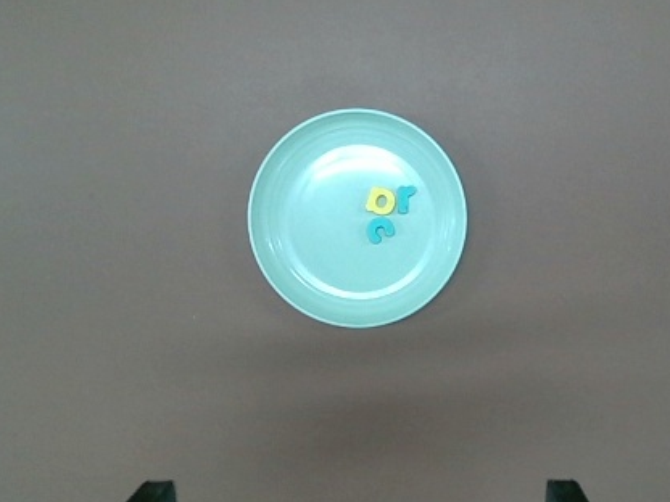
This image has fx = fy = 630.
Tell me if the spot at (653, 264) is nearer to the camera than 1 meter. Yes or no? yes
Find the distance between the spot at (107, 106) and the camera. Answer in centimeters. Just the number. 60.6
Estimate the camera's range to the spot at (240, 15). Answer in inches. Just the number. 23.0
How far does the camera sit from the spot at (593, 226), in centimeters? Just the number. 57.0
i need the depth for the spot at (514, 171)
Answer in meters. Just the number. 0.573
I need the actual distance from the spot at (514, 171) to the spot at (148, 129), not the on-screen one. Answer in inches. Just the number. 13.5
